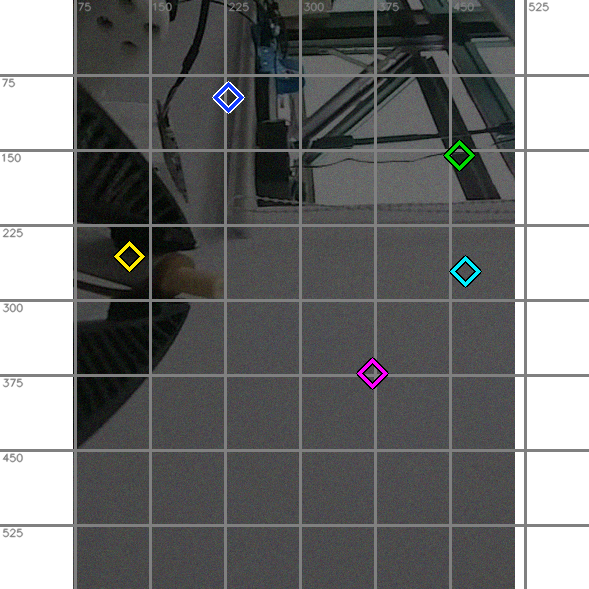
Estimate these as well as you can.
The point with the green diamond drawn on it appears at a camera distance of 98.1 centimeters.
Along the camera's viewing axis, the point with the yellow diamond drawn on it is 12.5 centimeters out.
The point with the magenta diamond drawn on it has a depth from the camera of 54.9 centimeters.
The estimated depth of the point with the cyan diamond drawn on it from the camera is 64.2 centimeters.
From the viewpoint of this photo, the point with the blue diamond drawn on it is 93.1 centimeters away.
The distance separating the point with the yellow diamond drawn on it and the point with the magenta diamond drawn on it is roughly 45.1 centimeters.
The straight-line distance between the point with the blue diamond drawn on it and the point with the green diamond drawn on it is 43.8 centimeters.
